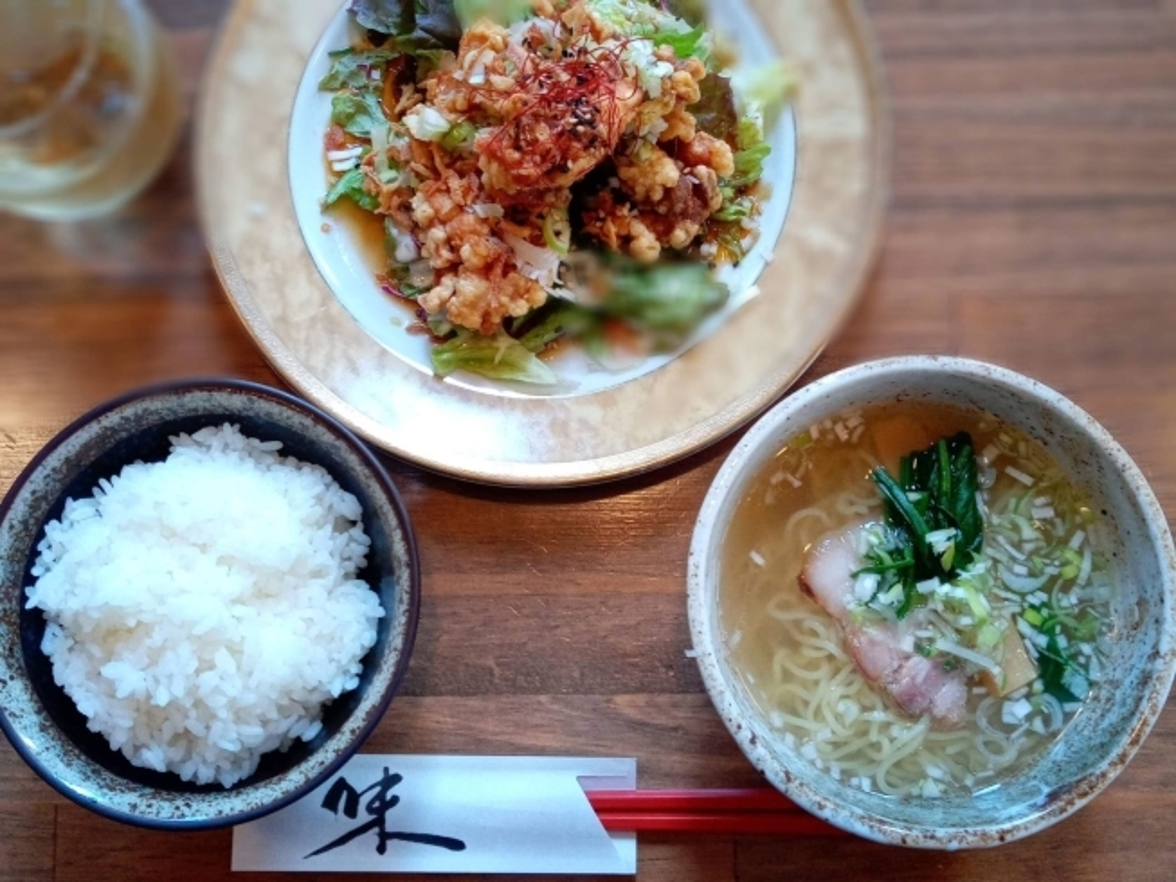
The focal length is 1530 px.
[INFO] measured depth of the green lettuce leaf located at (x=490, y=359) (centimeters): 47.0
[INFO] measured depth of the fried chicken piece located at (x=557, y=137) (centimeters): 45.6
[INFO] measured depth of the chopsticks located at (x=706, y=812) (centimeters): 45.3
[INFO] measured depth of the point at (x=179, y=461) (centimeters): 44.1
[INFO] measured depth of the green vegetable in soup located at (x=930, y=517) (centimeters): 44.3
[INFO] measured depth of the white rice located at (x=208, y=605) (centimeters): 42.4
